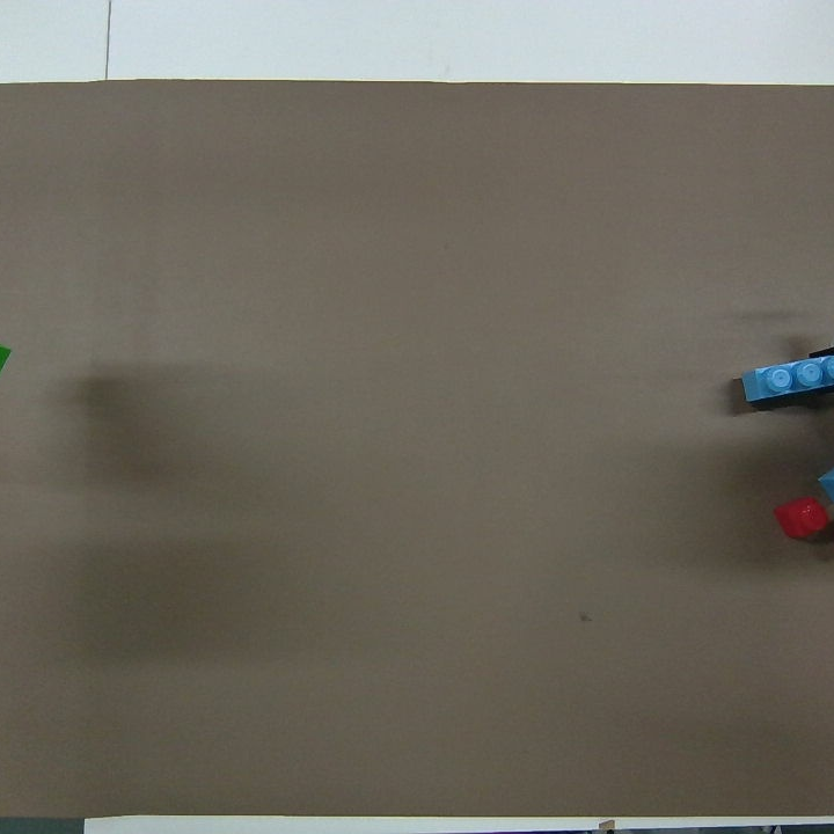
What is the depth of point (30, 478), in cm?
84.3
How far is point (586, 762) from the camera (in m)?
0.816
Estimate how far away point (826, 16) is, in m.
0.912
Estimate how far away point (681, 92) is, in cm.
89.6
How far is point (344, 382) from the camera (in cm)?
86.5
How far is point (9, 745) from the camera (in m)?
0.813
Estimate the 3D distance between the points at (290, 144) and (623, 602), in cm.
62.3
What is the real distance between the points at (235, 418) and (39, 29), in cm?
51.3
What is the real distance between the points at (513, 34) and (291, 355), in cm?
45.0
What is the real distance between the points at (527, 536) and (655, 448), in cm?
16.7
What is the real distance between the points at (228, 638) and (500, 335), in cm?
43.6
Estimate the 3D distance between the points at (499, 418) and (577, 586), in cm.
19.6
